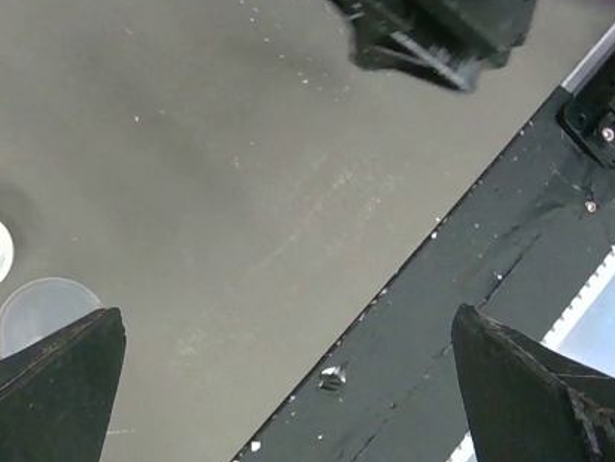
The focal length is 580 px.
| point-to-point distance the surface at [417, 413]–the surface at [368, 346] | 6 centimeters |
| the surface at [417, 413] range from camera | 40 centimeters |
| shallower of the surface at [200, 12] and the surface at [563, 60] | the surface at [200, 12] |
